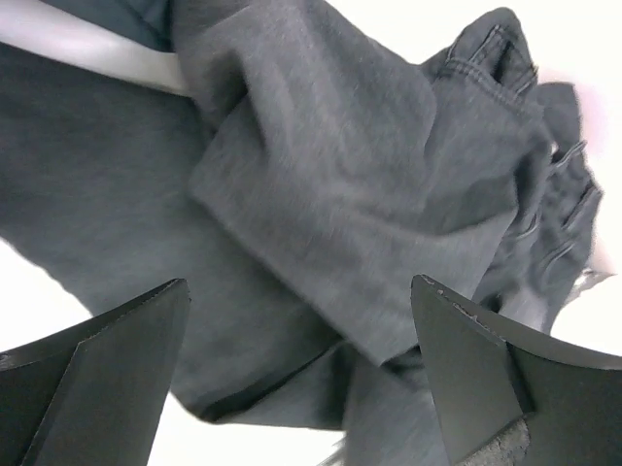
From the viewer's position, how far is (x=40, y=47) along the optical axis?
0.705ft

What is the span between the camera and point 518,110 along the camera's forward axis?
0.263m

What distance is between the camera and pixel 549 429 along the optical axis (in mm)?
63

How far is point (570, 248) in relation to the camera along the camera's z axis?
1.078 feet

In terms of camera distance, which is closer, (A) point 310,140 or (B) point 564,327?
(A) point 310,140

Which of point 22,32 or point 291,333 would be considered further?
point 291,333

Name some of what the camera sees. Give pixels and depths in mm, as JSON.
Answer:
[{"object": "folded grey-black cloth", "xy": [321, 194], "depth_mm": 190}]

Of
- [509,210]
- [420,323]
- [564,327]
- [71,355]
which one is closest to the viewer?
[71,355]

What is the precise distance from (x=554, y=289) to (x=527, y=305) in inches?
4.54

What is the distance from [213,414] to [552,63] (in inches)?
17.12

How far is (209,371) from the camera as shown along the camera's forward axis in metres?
0.278

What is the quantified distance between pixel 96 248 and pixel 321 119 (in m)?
0.170

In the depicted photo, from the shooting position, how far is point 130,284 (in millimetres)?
260

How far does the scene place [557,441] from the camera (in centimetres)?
6.3

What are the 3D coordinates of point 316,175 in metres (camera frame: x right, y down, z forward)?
(0.002, -0.030, 0.191)

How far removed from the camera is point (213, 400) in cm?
28.3

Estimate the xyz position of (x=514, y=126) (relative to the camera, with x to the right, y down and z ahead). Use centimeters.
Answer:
(14.1, -7.6, 26.6)
